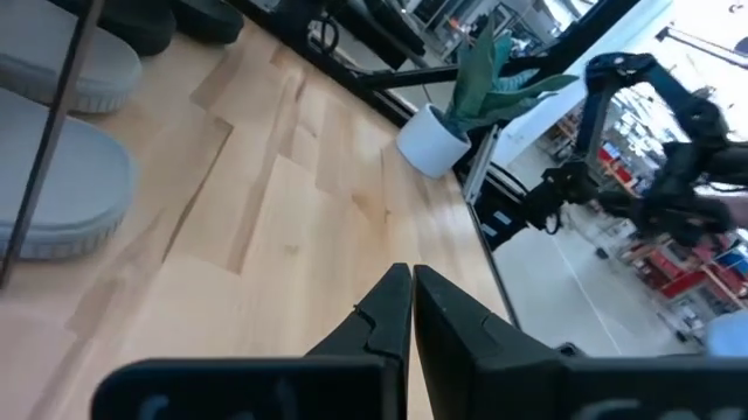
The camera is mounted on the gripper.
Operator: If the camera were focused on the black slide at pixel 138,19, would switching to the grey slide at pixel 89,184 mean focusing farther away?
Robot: no
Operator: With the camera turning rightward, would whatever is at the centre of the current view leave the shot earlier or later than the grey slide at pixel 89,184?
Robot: later
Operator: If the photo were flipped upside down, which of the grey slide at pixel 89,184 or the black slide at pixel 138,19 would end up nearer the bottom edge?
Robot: the black slide
